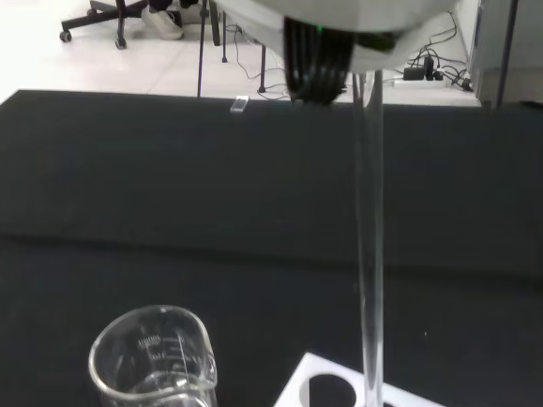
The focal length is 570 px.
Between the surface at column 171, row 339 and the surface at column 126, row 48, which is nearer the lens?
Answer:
The surface at column 171, row 339, it seems.
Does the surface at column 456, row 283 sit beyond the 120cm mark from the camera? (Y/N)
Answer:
N
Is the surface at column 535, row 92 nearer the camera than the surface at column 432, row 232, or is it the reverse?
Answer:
The surface at column 432, row 232 is closest.
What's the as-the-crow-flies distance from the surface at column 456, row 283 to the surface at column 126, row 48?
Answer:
I'd say 286.2cm.
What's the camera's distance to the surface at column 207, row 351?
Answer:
It's roughly 32.7cm from the lens.
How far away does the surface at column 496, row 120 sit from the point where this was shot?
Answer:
The camera is 72.7cm from the surface at column 496, row 120.
